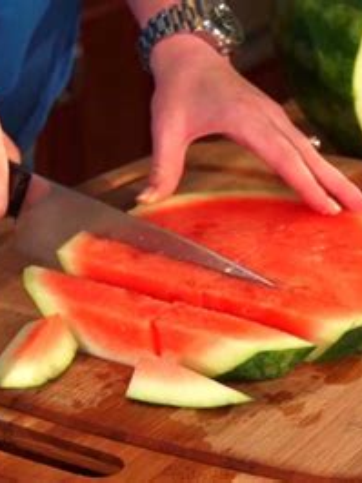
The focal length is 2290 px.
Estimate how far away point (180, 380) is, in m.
1.421
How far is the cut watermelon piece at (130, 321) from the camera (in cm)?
148.3
